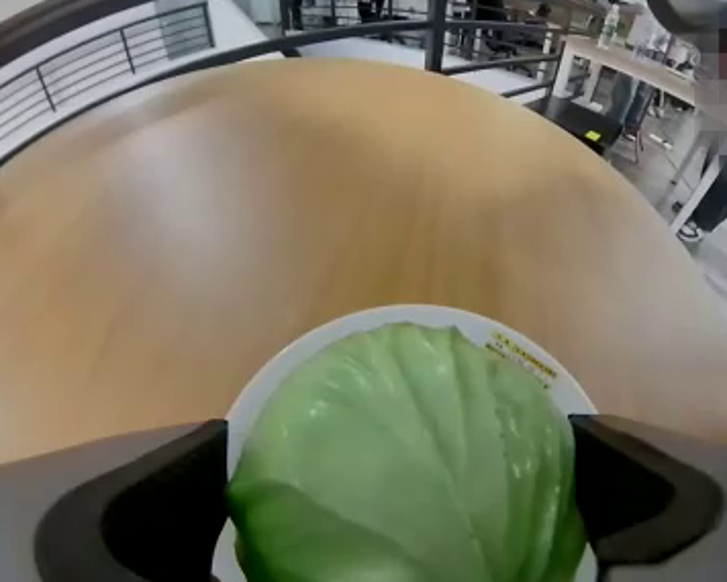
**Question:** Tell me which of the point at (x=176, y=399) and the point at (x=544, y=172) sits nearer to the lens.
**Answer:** the point at (x=176, y=399)

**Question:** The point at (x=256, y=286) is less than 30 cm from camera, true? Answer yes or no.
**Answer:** yes

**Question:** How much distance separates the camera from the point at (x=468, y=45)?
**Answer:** around 299.2 cm

